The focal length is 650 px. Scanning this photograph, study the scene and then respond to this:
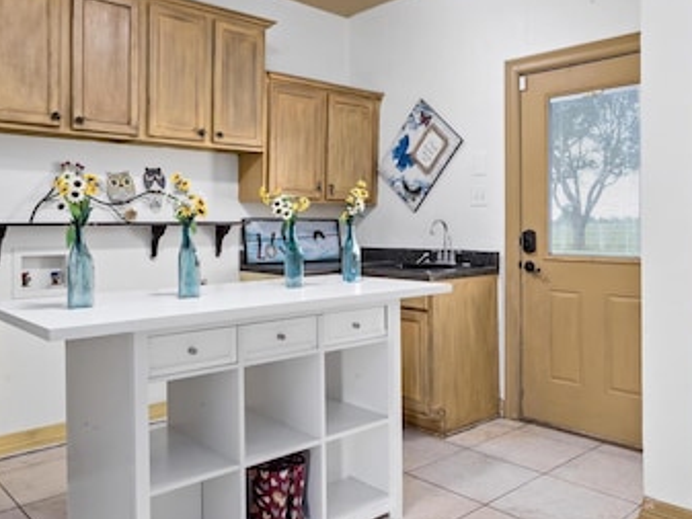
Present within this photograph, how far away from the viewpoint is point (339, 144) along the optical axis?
4.40m

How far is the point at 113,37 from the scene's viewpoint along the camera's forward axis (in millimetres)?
3355

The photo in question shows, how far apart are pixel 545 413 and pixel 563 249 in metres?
0.95

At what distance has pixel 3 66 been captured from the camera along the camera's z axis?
10.0ft

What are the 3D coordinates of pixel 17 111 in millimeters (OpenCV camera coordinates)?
(-1510, -687, 3115)

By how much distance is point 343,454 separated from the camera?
9.10ft

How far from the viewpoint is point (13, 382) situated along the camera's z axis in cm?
347

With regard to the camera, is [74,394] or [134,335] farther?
[74,394]

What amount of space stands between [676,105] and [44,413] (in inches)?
133

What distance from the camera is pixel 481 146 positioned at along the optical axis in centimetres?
397

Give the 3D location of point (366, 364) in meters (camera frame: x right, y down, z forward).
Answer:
(0.09, 0.42, 2.66)

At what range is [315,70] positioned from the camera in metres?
4.69

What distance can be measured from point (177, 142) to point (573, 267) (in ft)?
7.52

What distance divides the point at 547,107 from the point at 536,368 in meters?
1.51

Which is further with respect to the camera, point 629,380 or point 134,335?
point 629,380

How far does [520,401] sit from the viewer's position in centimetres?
383

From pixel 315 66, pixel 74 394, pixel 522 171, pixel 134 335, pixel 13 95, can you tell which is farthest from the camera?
pixel 315 66

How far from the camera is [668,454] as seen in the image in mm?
2403

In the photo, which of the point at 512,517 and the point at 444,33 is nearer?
the point at 512,517

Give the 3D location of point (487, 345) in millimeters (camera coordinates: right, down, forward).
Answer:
(850, 510, 3839)

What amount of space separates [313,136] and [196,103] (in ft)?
2.83

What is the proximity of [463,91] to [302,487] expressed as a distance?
105 inches

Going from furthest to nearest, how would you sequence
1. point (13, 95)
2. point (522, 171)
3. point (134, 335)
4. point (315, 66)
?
1. point (315, 66)
2. point (522, 171)
3. point (13, 95)
4. point (134, 335)
